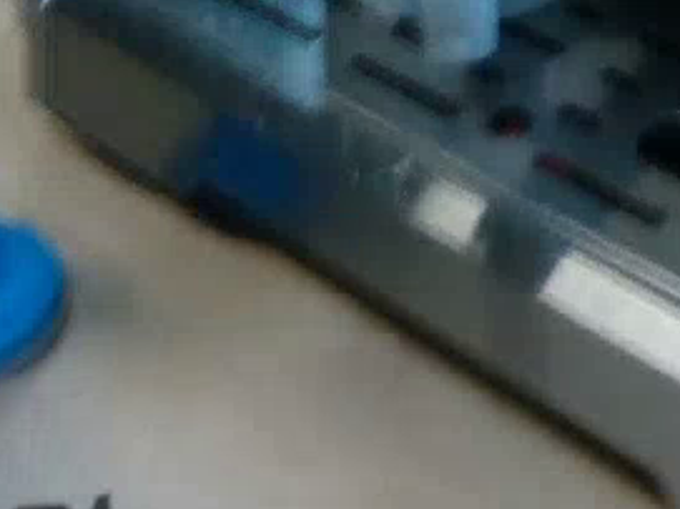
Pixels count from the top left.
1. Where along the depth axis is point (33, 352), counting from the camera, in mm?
Point (33, 352) sits about 400 mm away.
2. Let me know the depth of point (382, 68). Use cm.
37.3 cm, roughly.
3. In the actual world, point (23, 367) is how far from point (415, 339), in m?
roughly 0.101 m
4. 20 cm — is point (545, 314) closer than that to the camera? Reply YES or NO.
NO
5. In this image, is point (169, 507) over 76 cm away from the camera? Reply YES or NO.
NO
